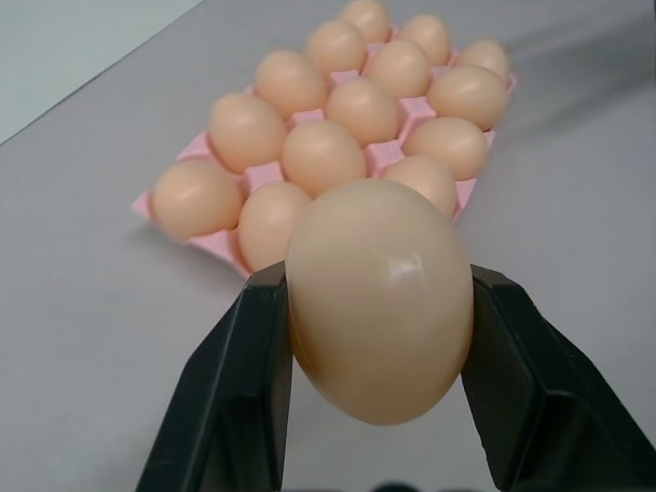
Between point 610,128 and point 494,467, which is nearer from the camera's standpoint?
point 494,467

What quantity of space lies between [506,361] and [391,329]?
0.020m

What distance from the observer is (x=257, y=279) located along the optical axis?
88 millimetres

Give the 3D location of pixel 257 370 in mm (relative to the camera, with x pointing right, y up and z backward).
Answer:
(-11, -19, -63)

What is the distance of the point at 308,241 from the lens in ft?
0.291

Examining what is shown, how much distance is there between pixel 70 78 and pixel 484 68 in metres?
0.267

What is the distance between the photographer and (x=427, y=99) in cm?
24.5

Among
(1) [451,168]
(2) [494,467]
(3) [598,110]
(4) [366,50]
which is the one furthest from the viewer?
(3) [598,110]

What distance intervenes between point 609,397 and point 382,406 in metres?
0.040

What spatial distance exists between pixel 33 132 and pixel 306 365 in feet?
0.834

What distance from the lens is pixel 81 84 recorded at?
0.281 metres

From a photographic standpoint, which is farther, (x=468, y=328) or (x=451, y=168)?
(x=451, y=168)

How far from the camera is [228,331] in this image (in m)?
0.072

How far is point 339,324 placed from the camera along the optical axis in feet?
0.265

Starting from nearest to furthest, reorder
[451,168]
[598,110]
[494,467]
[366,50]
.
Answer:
[494,467], [451,168], [366,50], [598,110]

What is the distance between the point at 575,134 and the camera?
29.6 cm

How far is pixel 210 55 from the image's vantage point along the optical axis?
0.313 m

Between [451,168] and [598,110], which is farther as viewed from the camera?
[598,110]

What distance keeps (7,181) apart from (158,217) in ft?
0.360

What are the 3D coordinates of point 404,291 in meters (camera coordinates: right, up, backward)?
(0.014, -0.008, -0.078)

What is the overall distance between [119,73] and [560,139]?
1.007ft

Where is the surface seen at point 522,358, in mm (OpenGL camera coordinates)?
(30, -18, -66)

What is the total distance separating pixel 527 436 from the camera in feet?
0.214
